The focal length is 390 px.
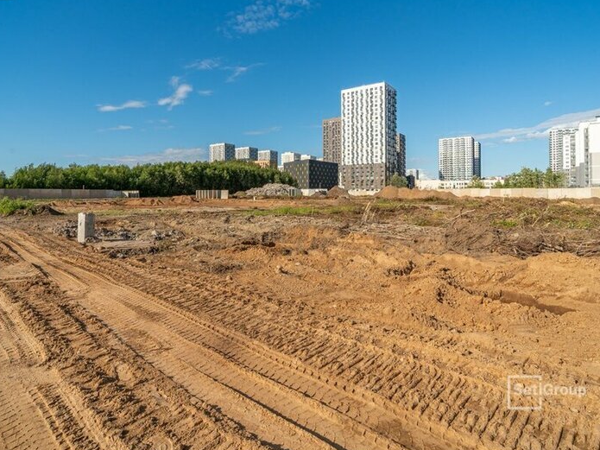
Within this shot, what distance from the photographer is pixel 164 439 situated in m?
3.29

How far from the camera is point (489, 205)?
72.1ft

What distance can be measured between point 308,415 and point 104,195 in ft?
222

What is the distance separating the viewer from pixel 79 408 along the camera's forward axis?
3.72 metres

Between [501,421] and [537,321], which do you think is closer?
[501,421]

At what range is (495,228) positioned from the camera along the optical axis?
1271cm

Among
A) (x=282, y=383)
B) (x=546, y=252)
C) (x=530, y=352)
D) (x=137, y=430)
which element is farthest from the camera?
(x=546, y=252)

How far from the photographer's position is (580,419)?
12.4 feet

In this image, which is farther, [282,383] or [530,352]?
[530,352]

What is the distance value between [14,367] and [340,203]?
37936 mm

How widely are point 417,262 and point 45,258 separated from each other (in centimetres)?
1086

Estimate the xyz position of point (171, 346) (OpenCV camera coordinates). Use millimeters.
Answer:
(-1778, 1676, 5249)

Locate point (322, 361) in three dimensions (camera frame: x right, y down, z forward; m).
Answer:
(0.27, 1.70, 4.85)

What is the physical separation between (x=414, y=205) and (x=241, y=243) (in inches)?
897

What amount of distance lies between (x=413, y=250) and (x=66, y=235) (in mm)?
14515

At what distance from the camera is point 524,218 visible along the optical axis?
16.2 metres

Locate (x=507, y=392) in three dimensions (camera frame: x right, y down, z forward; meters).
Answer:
(2.18, 1.77, 4.20)

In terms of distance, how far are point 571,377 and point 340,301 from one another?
376 centimetres

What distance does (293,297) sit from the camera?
25.5 ft

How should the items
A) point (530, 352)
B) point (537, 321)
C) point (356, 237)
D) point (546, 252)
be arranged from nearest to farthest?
1. point (530, 352)
2. point (537, 321)
3. point (546, 252)
4. point (356, 237)

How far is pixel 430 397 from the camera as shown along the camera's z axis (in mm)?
4050

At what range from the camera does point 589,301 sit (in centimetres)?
702
